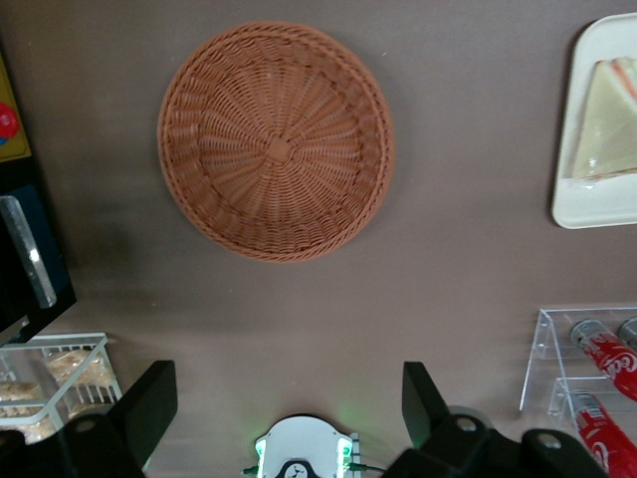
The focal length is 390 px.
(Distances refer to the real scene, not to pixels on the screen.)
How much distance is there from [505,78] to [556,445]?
499 millimetres

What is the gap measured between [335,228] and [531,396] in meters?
0.494

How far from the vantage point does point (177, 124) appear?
48.8cm

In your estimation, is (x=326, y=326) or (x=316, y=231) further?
(x=326, y=326)

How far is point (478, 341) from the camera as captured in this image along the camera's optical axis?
0.648m

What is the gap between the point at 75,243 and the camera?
0.597 m

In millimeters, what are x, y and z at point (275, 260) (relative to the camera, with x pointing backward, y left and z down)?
(-540, 64, 23)

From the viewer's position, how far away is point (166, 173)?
0.498 metres

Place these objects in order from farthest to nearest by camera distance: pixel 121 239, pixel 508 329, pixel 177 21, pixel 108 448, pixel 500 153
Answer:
pixel 508 329 > pixel 121 239 > pixel 500 153 > pixel 177 21 > pixel 108 448

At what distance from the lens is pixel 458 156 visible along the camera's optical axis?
524 millimetres

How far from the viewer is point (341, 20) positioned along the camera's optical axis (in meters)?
0.464

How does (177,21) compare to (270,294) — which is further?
(270,294)

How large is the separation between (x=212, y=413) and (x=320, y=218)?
1.494ft

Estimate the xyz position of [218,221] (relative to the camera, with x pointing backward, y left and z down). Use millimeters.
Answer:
(-541, 144, -32)

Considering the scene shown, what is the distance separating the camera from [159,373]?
0.135 meters

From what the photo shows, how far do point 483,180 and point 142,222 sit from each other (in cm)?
50.0

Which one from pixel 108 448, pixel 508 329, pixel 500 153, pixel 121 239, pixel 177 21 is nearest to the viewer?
pixel 108 448

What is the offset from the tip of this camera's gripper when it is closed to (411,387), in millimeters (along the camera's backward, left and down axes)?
(32, -43, -3)

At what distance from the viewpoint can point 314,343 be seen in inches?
25.99

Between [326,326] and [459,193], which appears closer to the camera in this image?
[459,193]

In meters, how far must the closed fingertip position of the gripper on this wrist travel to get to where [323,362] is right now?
0.538

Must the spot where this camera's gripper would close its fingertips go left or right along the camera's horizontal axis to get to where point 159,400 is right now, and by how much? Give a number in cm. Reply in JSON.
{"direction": "left", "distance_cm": 4.4}

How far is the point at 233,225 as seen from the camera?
1.807 feet

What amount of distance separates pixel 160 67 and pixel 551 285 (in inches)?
25.42

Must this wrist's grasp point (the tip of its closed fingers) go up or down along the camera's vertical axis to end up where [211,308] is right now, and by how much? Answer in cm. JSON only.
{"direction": "down", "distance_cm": 5.3}

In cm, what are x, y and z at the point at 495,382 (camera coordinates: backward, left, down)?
(-68.3, -31.0, 24.7)

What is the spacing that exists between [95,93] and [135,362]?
0.454m
